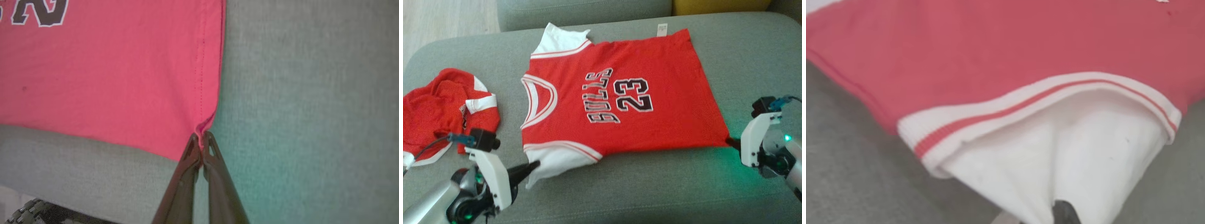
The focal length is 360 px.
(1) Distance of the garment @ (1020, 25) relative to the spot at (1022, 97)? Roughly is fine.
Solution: 0.06 meters
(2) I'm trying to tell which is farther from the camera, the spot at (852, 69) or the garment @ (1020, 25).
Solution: the garment @ (1020, 25)
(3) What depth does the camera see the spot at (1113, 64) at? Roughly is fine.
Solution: 0.18 meters
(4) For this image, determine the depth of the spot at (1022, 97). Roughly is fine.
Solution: 0.12 meters
